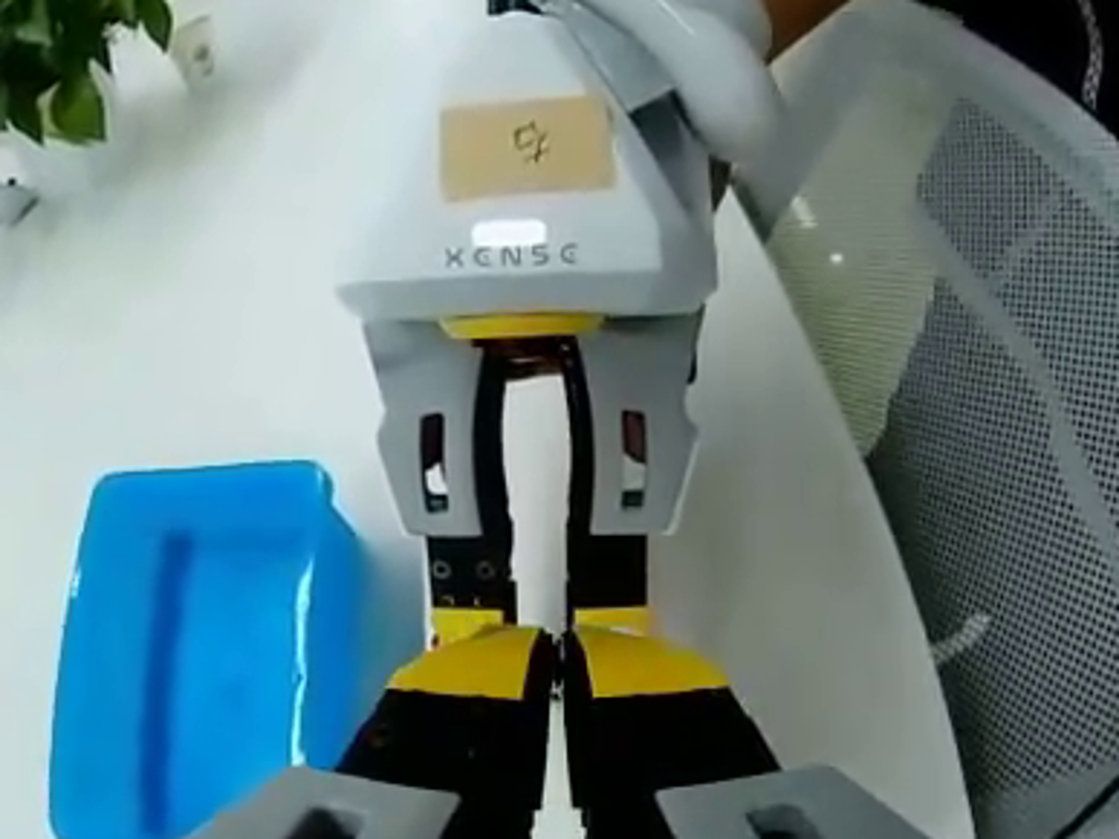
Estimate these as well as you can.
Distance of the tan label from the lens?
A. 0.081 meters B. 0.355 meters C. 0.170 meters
A.
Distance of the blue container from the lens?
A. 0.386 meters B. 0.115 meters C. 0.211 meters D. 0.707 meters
C.
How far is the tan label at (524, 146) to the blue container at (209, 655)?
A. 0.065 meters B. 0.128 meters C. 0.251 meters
C.
